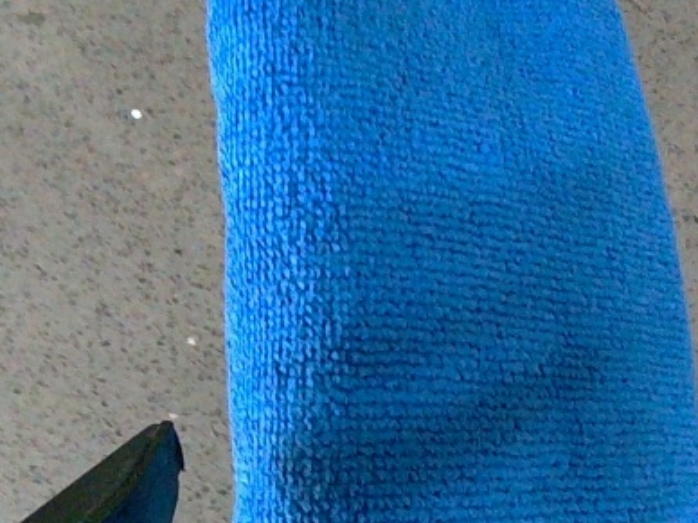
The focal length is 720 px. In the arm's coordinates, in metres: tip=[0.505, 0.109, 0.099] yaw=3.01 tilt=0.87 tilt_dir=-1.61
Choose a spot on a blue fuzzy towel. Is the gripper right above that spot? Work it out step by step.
Blue fuzzy towel: pixel (443, 329)
Where the gripper would land: (460, 473)
Error right in the image ≈ -0.002 m
Error up in the image ≈ 0.025 m
Image right, in the arm's axes = (cos(yaw), sin(yaw)) = (cos(3.01), sin(3.01)) = (-0.991, 0.131)
Image up, in the arm's axes = (-sin(yaw), cos(yaw)) = (-0.131, -0.991)
Move = error right × image right + error up × image up = -0.002 × (-0.991, 0.131) + 0.025 × (-0.131, -0.991) = (-0.001, -0.025) m
Goal = tip + move = (0.505, 0.109) + (-0.001, -0.025) = (0.504, 0.084) m
Length of the move = √((-0.001)² + (-0.025)²) = 0.025 m
Lined up (within 0.02 m)? 0.025 ≥ 0.02, so no
